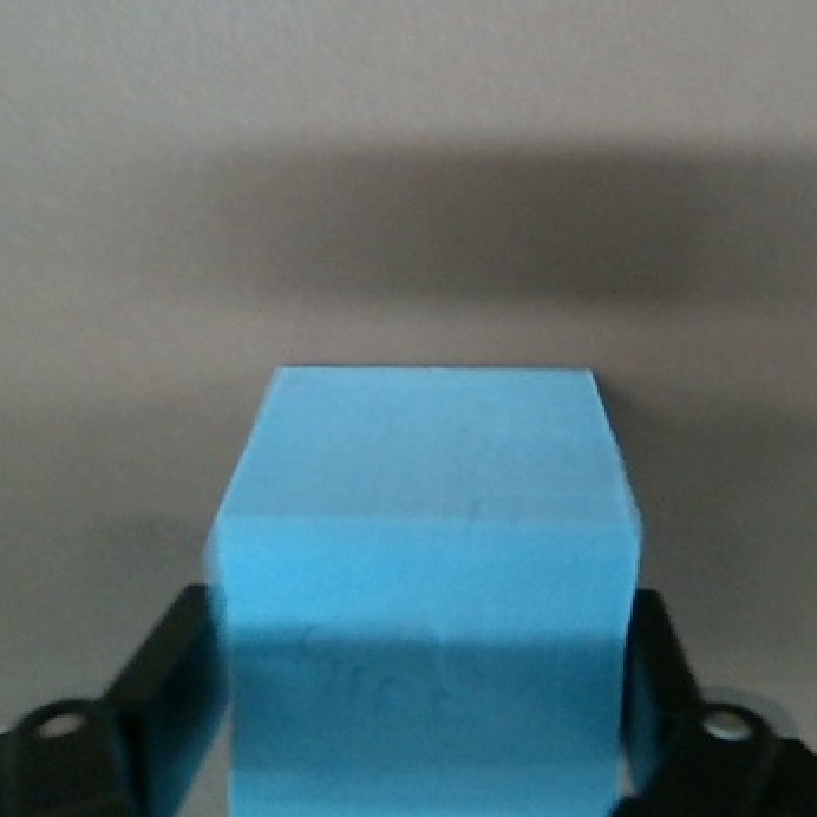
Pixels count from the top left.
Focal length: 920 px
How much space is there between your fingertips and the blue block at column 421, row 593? 37 mm
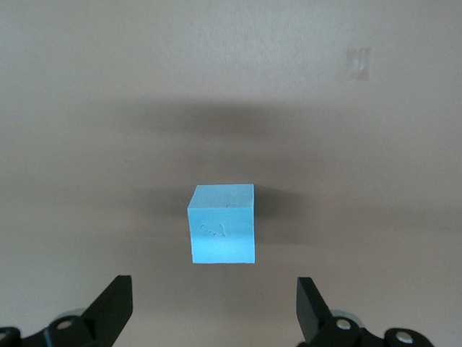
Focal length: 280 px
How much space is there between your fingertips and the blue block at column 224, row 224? 81 mm
